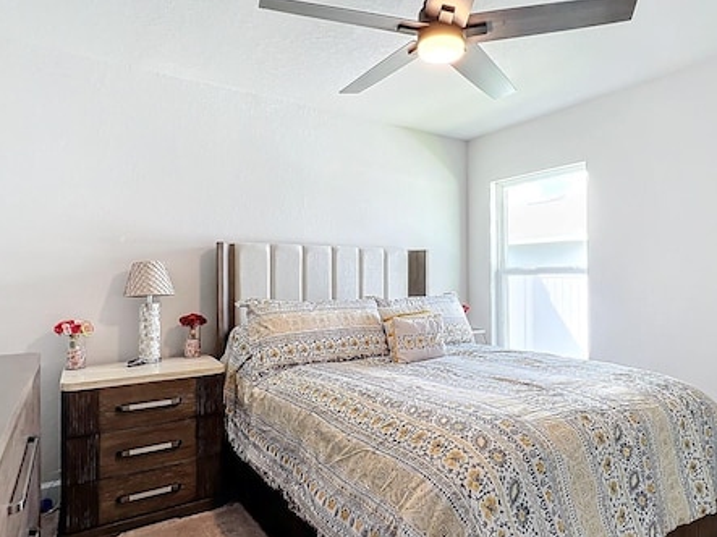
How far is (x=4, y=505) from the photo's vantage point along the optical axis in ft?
3.50

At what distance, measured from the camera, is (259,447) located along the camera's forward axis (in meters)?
2.34

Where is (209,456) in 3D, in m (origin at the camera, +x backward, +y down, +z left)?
(-2.70, 1.00, 0.78)

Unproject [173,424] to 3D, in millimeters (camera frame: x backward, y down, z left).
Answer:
(-2617, 801, 937)

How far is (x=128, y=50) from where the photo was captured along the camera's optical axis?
2845 millimetres

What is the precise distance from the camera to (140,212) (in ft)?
10.2

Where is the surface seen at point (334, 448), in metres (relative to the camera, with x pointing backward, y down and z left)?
(-1.77, 0.64, 0.08)

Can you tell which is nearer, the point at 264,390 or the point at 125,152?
the point at 264,390

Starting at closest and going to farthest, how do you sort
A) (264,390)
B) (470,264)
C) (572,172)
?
(264,390), (572,172), (470,264)

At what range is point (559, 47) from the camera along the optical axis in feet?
8.66

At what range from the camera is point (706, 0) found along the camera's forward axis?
84.2 inches

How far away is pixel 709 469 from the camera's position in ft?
6.16

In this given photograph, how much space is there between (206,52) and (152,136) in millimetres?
660

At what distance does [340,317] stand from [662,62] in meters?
2.46

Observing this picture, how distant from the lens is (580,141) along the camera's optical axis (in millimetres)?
3520

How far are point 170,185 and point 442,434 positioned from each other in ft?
8.08

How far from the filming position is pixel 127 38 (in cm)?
269

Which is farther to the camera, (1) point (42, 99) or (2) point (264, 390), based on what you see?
(1) point (42, 99)

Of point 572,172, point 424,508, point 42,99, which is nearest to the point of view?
point 424,508

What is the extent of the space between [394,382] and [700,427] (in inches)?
49.2

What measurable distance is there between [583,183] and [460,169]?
1.21 metres

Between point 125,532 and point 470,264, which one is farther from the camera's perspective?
point 470,264

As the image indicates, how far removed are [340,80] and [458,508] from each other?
105 inches
